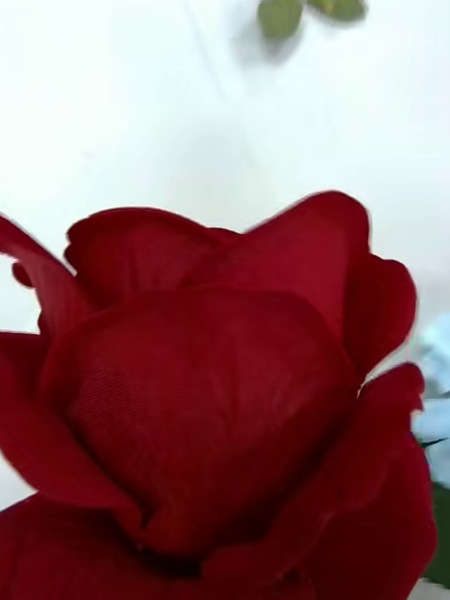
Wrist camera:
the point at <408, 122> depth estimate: 271mm
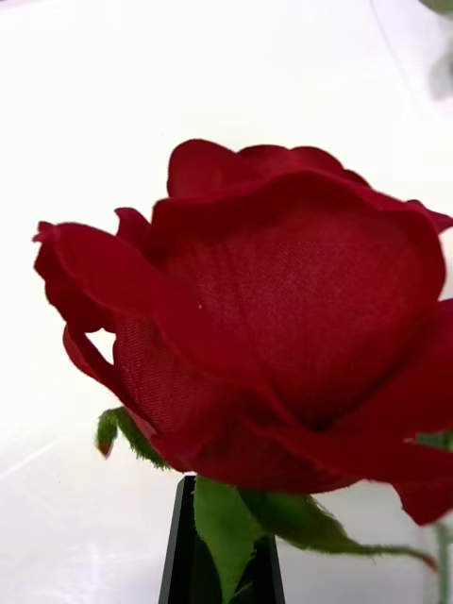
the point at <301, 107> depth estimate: 269mm
